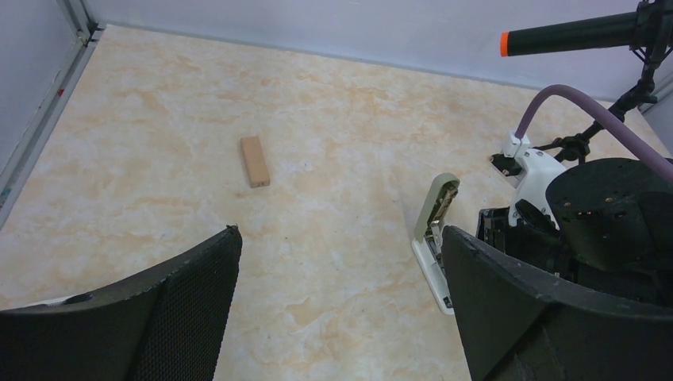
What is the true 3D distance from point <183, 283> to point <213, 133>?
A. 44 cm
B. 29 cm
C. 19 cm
A.
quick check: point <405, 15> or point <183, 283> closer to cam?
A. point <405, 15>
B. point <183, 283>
B.
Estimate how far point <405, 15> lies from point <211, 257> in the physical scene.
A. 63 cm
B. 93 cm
A.
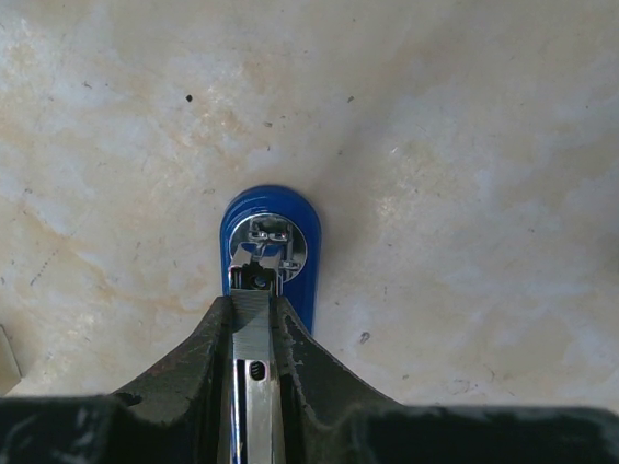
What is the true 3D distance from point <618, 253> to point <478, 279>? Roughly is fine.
5 cm.
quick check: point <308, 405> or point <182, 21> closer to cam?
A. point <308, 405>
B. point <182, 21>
A.
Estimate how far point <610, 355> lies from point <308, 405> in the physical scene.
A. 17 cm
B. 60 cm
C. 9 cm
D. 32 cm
A.
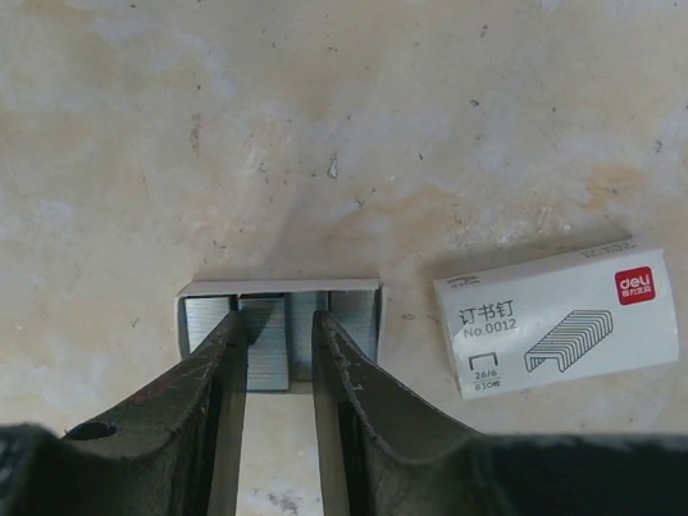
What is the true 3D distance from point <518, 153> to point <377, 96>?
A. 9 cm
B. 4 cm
B.
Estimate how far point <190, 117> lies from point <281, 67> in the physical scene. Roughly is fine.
3 cm.
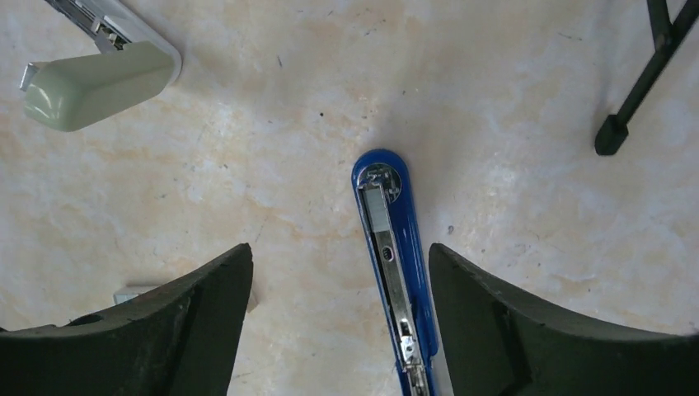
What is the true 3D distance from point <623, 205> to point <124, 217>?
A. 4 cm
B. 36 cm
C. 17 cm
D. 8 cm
B.
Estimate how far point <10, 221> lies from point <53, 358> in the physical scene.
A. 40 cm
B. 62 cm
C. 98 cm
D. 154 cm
A.
